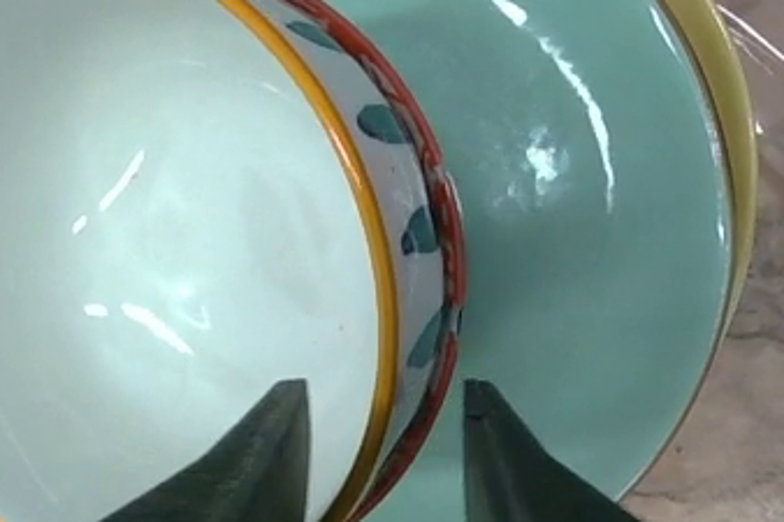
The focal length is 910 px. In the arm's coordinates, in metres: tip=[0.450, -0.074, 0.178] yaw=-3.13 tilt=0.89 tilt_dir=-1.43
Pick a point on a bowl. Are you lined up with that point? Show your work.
Bowl: at (149, 203)
Where the gripper would land if lowered vertically: (384, 403)
Gap right in the image: about -0.053 m
Gap up in the image: about 0.037 m
Image right, in the arm's axes = (cos(yaw), sin(yaw)) = (cos(-3.13), sin(-3.13)) = (-1.000, -0.012)
Image up, in the arm's axes = (-sin(yaw), cos(yaw)) = (0.012, -1.000)
Move = gap right * image right + gap up * image up = -0.053 * (-1.000, -0.012) + 0.037 * (0.012, -1.000) = (0.053, -0.036) m
Goal = tip + move = (0.450, -0.074) + (0.053, -0.036) = (0.503, -0.110) m
Length of the move = sqrt(0.053^2 + (-0.036)^2) = 0.064 m
Lined up (within 0.02 m)? 0.064 >= 0.02, so no
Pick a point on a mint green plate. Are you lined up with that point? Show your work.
Mint green plate: at (546, 63)
Where the gripper would land if lowered vertically: (384, 403)
Gap right in the image: about 0.025 m
Gap up in the image: about 0.075 m
Image right, in the arm's axes = (cos(yaw), sin(yaw)) = (cos(-3.13), sin(-3.13)) = (-1.000, -0.012)
Image up, in the arm's axes = (-sin(yaw), cos(yaw)) = (0.012, -1.000)
Move = gap right * image right + gap up * image up = 0.025 * (-1.000, -0.012) + 0.075 * (0.012, -1.000) = (-0.024, -0.075) m
Goal = tip + move = (0.450, -0.074) + (-0.024, -0.075) = (0.426, -0.149) m
Length of the move = sqrt((-0.024)^2 + (-0.075)^2) = 0.079 m
Lined up (within 0.02 m)? 0.079 >= 0.02, so no
